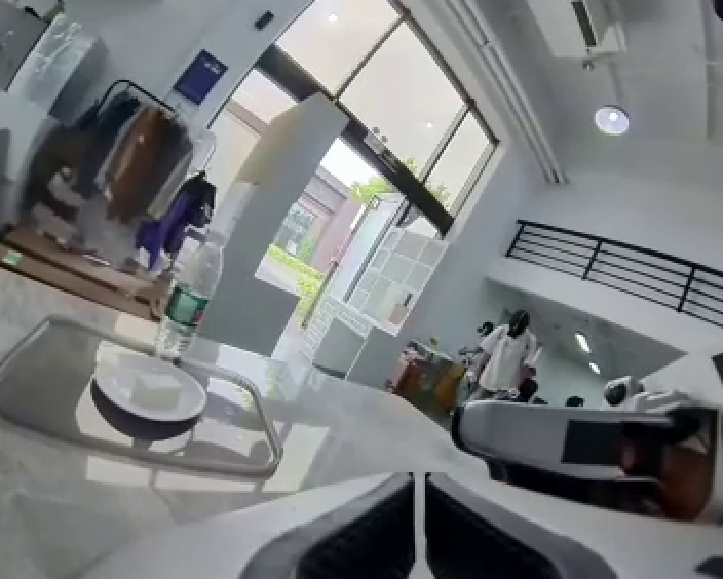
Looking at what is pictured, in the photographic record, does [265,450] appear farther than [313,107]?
No

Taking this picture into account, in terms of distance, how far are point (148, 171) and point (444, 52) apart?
160.02 inches

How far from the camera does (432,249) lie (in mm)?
3314

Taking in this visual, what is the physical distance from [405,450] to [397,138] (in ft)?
13.833

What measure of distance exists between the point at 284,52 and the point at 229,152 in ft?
4.108

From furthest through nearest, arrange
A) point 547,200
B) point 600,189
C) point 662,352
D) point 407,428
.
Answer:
point 547,200 > point 600,189 > point 662,352 > point 407,428

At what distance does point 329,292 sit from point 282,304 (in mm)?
2352

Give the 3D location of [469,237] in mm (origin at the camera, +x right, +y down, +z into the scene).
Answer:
(1727, -876, 4786)

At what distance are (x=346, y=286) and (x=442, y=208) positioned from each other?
198.5 cm

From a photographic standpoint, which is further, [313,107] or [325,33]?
[325,33]

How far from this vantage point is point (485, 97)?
165.78 inches

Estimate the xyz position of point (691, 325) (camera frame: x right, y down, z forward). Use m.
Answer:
(4.178, 0.381, 2.605)

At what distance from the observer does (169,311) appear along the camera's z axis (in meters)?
0.500

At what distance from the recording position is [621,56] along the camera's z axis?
2992 mm

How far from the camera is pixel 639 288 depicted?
134.47 inches

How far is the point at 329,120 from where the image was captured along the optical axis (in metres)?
1.853

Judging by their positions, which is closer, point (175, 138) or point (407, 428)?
point (407, 428)

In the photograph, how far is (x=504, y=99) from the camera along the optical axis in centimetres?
424.4

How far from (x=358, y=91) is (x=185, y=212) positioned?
2508 millimetres

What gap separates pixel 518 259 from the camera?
508.7cm

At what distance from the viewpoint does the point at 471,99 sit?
14.367ft

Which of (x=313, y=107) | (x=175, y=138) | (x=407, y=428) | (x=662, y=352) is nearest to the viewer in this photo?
(x=407, y=428)

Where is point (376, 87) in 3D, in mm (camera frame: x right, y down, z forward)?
(126, -2619, 3663)
